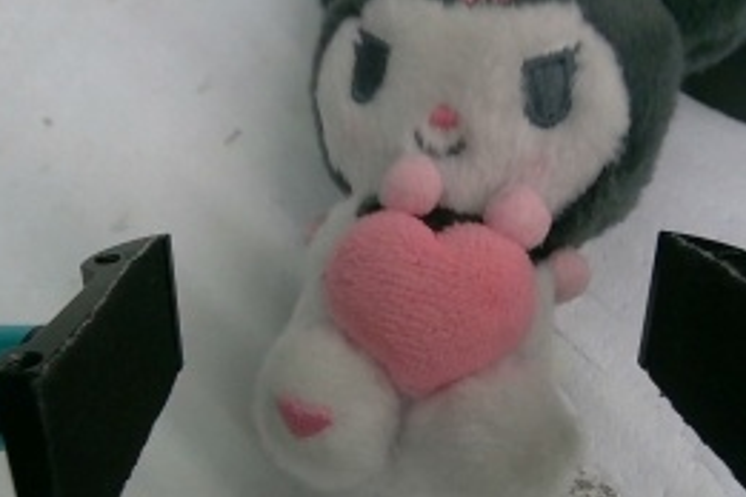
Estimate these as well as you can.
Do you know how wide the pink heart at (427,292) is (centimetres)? 2.7cm
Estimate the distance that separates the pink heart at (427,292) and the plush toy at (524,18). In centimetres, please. 4.4cm
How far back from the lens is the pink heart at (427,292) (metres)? 0.083m
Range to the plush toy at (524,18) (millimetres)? 92mm
